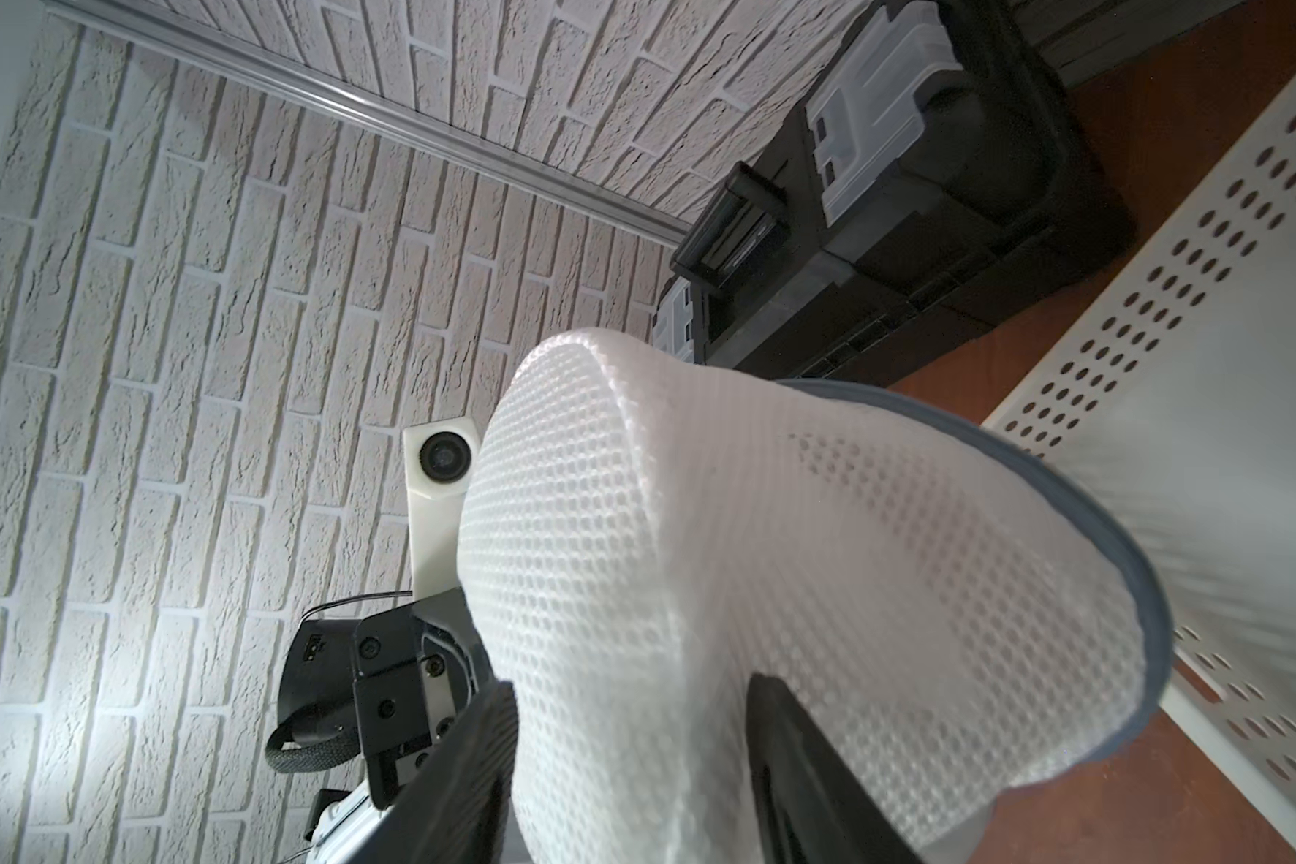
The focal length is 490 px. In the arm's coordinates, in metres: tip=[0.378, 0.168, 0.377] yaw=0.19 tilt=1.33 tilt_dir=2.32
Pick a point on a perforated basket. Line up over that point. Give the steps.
Perforated basket: pixel (1191, 403)
Spot straight below the gripper: (636, 710)
Offset right in the image ≈ 0.009 m
Offset up in the image ≈ 0.156 m
Image right, in the arm's axes = (cos(yaw), sin(yaw)) = (cos(0.19), sin(0.19)) = (0.982, 0.189)
Image up, in the arm's axes = (-sin(yaw), cos(yaw)) = (-0.189, 0.982)
Move = offset right × image right + offset up × image up = 0.009 × (0.982, 0.189) + 0.156 × (-0.189, 0.982) = (-0.021, 0.155) m
Goal = tip + move = (0.378, 0.168) + (-0.021, 0.155) = (0.357, 0.323) m
Length of the move = √((-0.021)² + 0.155²) = 0.156 m
Already lined up (within 0.02 m)? 0.156 ≥ 0.02, so no
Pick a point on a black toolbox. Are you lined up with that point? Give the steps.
Black toolbox: pixel (991, 216)
Spot straight below the gripper: (636, 710)
Offset right in the image ≈ -0.001 m
Offset up in the image ≈ 0.259 m
Image right, in the arm's axes = (cos(yaw), sin(yaw)) = (cos(0.19), sin(0.19)) = (0.982, 0.189)
Image up, in the arm's axes = (-sin(yaw), cos(yaw)) = (-0.189, 0.982)
Move = offset right × image right + offset up × image up = -0.001 × (0.982, 0.189) + 0.259 × (-0.189, 0.982) = (-0.050, 0.254) m
Goal = tip + move = (0.378, 0.168) + (-0.050, 0.254) = (0.328, 0.422) m
Length of the move = √((-0.050)² + 0.254²) = 0.259 m
Lined up (within 0.02 m)? 0.259 ≥ 0.02, so no
